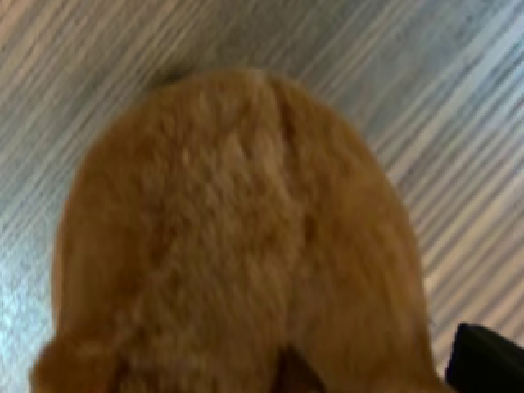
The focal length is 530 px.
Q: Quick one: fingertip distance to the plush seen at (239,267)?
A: Roughly 0.023 metres.
